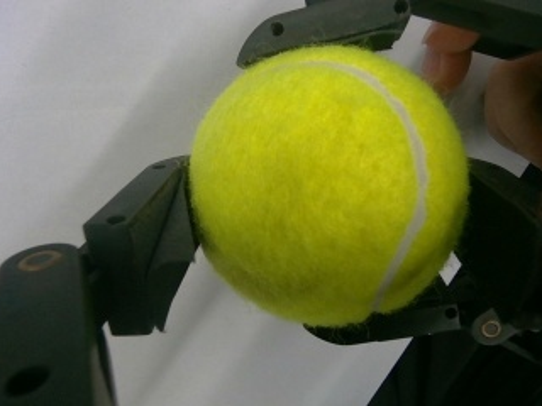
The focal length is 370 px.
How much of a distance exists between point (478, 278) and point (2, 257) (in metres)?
0.168

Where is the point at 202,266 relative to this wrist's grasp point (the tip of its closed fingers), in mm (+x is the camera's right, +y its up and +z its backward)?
(-44, -32, -58)

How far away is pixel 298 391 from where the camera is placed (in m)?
0.184

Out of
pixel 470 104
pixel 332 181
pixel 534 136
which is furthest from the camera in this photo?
pixel 470 104

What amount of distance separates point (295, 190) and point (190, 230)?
32mm

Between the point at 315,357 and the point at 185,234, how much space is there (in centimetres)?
12.5

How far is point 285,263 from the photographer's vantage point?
0.073 m

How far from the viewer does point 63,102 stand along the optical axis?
14.5 cm

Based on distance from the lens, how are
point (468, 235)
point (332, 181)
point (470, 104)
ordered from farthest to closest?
point (470, 104), point (468, 235), point (332, 181)

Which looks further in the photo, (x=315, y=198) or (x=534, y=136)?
(x=534, y=136)

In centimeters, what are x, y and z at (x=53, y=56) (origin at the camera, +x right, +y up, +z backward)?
(-7.9, 5.4, -14.2)

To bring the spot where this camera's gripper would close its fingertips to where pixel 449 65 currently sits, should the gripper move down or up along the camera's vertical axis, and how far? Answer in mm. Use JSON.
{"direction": "up", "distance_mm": 41}

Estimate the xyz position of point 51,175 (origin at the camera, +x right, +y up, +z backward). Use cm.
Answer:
(-8.4, 1.1, -14.9)

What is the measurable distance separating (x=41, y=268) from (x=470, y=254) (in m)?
0.094

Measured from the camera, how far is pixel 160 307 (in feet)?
0.275

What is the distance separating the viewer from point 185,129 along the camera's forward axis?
0.154 meters

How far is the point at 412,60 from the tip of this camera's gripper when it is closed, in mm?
97

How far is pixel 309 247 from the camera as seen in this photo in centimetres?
7.0

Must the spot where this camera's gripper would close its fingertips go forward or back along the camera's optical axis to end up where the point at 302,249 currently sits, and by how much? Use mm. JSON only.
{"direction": "back", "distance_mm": 36}

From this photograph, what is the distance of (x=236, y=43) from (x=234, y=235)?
0.103 meters

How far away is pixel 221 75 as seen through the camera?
0.500 ft

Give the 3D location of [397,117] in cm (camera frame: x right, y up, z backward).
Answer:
(2.4, 1.7, -6.9)

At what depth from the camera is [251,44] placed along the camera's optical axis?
8.7 centimetres

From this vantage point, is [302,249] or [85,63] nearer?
[302,249]

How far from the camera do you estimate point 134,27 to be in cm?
14.4

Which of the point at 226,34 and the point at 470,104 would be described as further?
the point at 470,104

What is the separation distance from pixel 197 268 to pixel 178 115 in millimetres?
65
